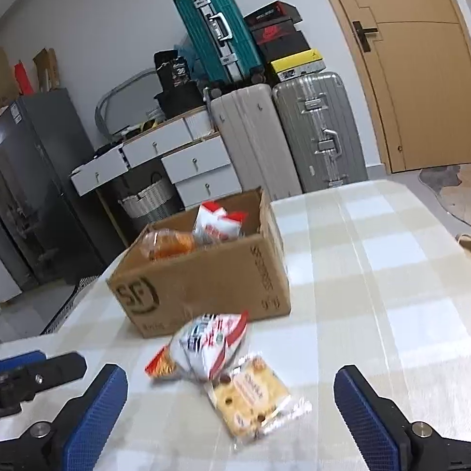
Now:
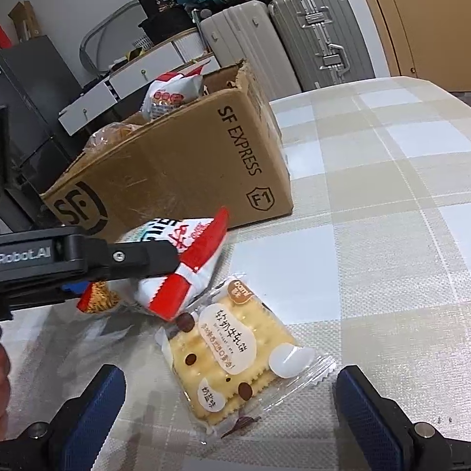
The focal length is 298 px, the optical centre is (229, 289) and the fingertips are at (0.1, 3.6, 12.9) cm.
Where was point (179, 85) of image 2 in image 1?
[226, 226]
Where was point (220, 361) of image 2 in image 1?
[247, 402]
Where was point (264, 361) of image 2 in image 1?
[273, 403]
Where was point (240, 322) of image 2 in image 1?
[259, 381]
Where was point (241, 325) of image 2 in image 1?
[260, 382]
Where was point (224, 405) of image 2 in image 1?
[248, 425]
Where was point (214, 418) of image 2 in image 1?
[241, 433]
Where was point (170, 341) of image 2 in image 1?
[215, 390]
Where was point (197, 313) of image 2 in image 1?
[232, 375]
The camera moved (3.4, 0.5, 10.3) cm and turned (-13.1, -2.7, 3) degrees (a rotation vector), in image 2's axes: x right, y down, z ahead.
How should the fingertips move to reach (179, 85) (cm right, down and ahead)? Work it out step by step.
Match in image 1: (226, 226)
Lens distortion: too large to triangulate
Depth ≈ 14.0 cm
Right of the camera ≈ -2.9 cm
Down from the camera ≈ -11.7 cm
From the fingertips = (right, down, depth) - fingertips = (-2.9, -11.7, 14.0) - (0.1, 3.6, 12.9) = (-3.0, -15.3, 1.1) cm
Between the fingers? no
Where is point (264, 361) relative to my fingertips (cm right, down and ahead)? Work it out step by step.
Match in image 1: (273, 403)
Lens distortion: too large to triangulate
Depth ≈ 12.5 cm
Right of the camera = (x - centre x) * depth / focal length = (264 - 229) * 12.5 / 298 = 1.5 cm
Down from the camera = (y - centre y) * depth / focal length = (361 - 289) * 12.5 / 298 = 3.0 cm
From the fingertips = (right, down, depth) - fingertips = (1.5, 3.0, 12.5) - (0.1, 3.6, 12.9) = (1.4, -0.6, -0.4) cm
Between the fingers? yes
